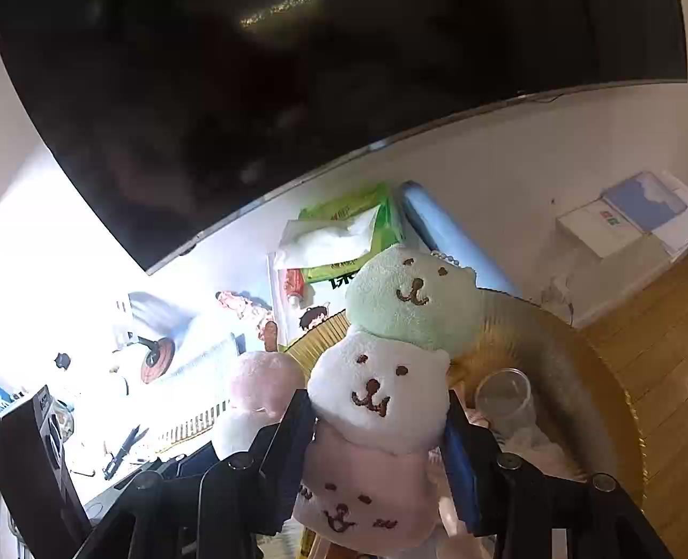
Query: Judging by depth only, is pixel <315, 201> nearer to the viewer than pixel <206, 402>? True or false?
Result: False
Query: Please compare pixel <229, 458> and pixel <496, 226> and say which is nearer to the camera.
Result: Pixel <229, 458>
Query: If you measured from the camera, would pixel <182, 144> or pixel <200, 392> be closer?
Result: Pixel <182, 144>
Query: Where along the depth axis is pixel <577, 157>, counting from the camera?
Result: 48.1 centimetres
